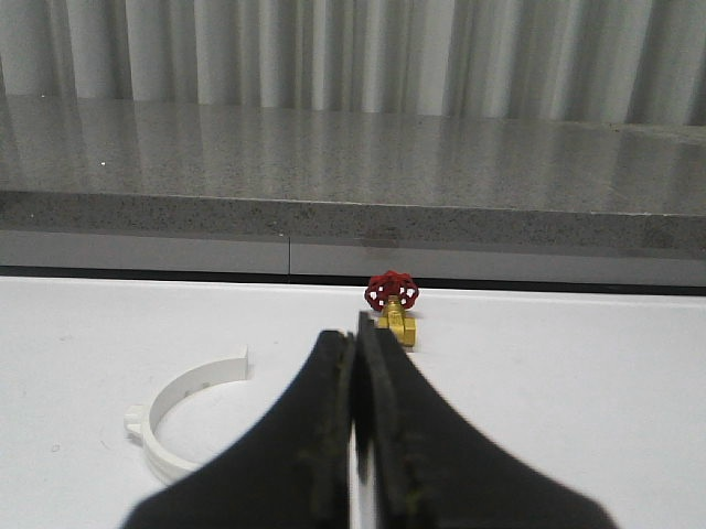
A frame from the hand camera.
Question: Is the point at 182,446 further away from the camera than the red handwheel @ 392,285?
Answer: No.

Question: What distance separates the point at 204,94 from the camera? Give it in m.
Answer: About 1.114m.

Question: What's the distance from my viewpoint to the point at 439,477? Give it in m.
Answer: About 0.065m.

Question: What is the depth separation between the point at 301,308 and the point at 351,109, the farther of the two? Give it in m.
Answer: About 0.590m.

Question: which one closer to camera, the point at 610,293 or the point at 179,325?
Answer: The point at 179,325.

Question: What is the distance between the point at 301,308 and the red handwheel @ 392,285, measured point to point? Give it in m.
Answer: About 0.096m.

